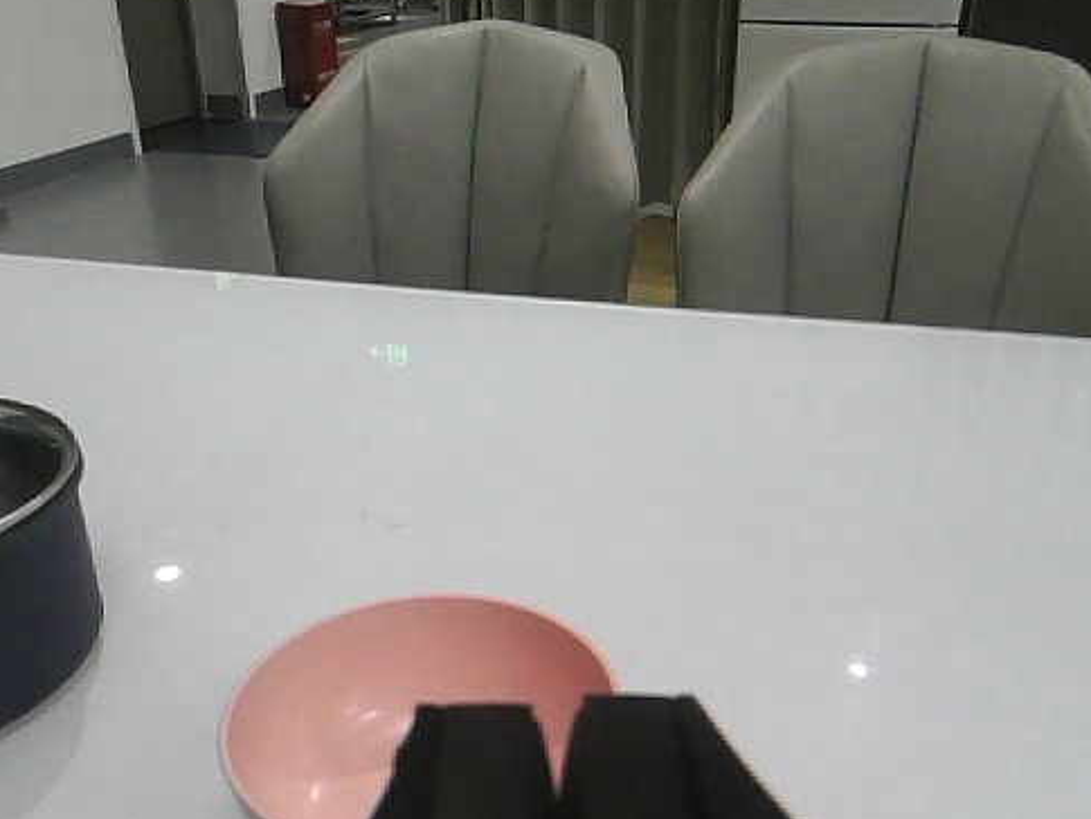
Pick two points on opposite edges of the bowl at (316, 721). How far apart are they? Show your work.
Physical size ~ 13.1 cm
Opposite edges: (230, 779), (587, 639)
Apparent size = sqrt((587 - 230)**2 + (779 - 639)**2) = 383 px
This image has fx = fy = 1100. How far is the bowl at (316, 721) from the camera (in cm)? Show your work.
Distance from the camera = focal length * physical size / apparent size = 1100 * 13.1 / 383 = 37.6 cm
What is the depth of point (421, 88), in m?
1.351
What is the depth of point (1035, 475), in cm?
63.4
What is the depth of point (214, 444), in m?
0.690
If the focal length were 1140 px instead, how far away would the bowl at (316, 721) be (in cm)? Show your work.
Distance from the camera = focal length * physical size / apparent size = 1140 * 13.1 / 383 = 39.0 cm
